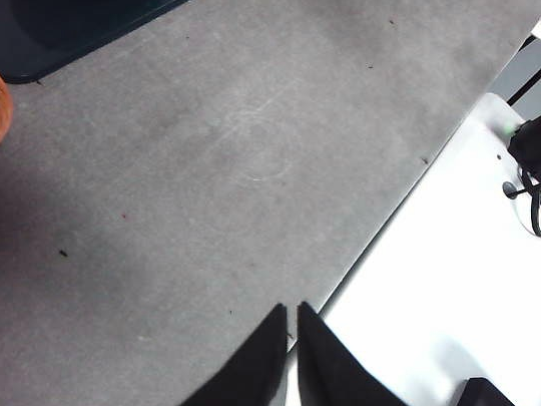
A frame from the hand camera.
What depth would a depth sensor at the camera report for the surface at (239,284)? 32.5 centimeters
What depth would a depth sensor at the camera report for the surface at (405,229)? 39.7 centimeters
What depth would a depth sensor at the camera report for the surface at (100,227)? 30.4 centimeters
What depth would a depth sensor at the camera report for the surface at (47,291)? 28.0 centimeters
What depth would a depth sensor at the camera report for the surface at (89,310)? 28.5 centimeters
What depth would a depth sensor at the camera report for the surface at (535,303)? 42.2 centimeters
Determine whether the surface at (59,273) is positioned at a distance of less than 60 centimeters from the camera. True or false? true
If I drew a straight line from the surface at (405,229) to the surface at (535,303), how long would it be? 15.3 centimeters
